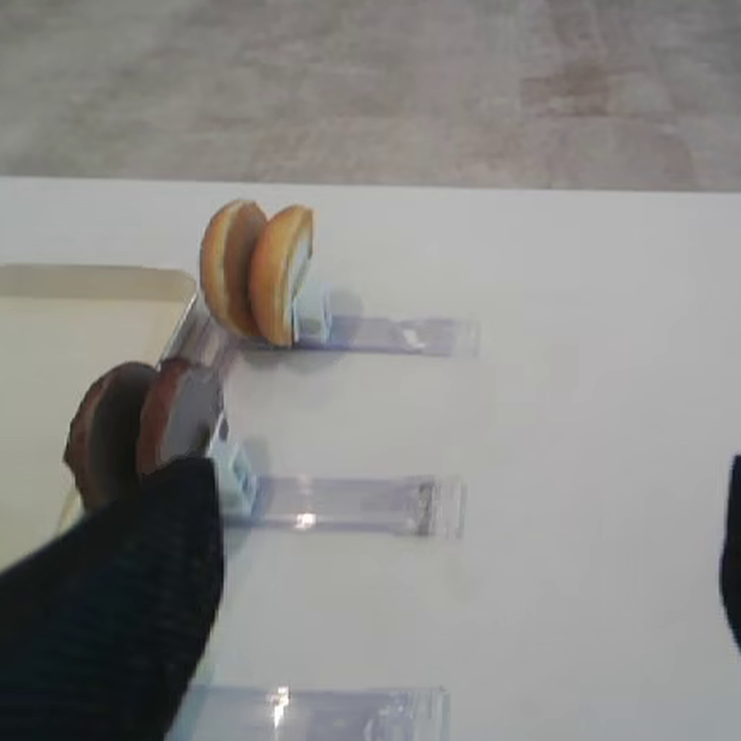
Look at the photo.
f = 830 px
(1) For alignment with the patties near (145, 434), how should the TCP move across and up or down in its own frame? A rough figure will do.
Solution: left 16 cm / down 13 cm
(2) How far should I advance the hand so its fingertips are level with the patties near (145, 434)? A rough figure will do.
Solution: 26 cm
